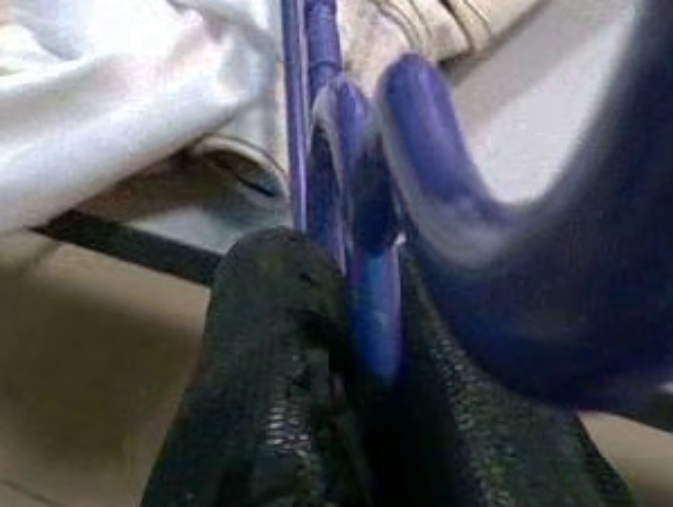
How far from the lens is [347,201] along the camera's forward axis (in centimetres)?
8.2

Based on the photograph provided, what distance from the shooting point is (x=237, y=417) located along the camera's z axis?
64mm

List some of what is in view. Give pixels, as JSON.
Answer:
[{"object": "hook", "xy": [345, 194]}]

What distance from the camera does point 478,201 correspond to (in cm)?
7.1

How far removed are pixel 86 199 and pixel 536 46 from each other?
7.54 inches

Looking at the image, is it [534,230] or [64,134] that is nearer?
[534,230]

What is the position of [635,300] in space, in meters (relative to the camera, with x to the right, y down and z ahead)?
(0.021, 0.003, 0.067)

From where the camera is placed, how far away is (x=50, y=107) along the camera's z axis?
247 millimetres

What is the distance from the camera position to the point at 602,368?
0.221ft

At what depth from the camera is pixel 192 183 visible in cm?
29.0

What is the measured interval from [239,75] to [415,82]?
181 mm

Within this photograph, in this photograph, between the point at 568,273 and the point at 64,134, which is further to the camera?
the point at 64,134

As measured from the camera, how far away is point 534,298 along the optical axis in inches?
2.66

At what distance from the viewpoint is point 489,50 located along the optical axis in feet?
1.189

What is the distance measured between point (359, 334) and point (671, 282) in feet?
0.078

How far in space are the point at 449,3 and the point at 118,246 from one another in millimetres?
141

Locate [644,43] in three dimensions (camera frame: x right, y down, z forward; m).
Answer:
(0.023, -0.015, 0.068)
